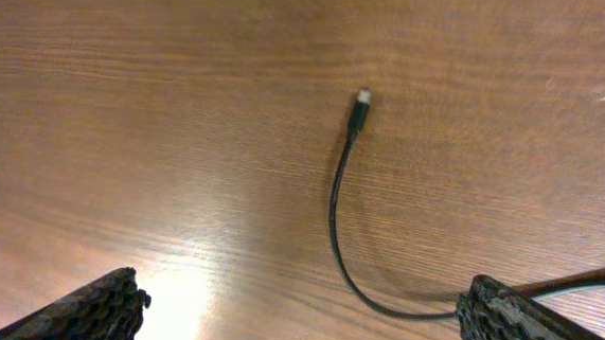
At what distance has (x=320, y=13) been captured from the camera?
0.736 ft

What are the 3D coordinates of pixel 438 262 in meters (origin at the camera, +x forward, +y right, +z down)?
(0.215, 0.085, 0.058)

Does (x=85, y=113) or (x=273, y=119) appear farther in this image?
(x=85, y=113)

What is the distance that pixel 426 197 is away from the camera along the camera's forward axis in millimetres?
213

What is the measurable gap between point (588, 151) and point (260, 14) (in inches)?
8.52

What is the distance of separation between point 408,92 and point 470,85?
35 millimetres

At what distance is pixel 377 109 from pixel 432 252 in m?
0.097

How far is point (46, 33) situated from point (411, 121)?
378 millimetres

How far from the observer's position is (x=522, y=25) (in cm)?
17.8

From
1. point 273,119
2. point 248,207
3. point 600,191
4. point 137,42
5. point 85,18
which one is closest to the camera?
point 600,191

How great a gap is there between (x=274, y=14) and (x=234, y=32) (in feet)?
0.117

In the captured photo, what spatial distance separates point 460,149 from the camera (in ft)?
0.658

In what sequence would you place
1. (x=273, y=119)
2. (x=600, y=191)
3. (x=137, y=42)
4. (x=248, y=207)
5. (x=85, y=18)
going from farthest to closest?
1. (x=85, y=18)
2. (x=137, y=42)
3. (x=248, y=207)
4. (x=273, y=119)
5. (x=600, y=191)

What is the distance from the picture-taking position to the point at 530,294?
196mm

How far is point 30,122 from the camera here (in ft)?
1.266

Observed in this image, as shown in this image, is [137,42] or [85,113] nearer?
[137,42]

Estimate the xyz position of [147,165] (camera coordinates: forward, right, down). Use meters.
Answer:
(0.314, -0.141, -0.004)

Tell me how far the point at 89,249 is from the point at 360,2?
0.362 metres

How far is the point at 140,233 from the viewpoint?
0.331 metres

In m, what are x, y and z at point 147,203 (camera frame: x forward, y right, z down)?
(0.321, -0.144, 0.031)

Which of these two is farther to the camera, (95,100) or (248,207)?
(95,100)

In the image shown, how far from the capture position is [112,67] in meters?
0.316

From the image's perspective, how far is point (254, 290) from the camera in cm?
28.1
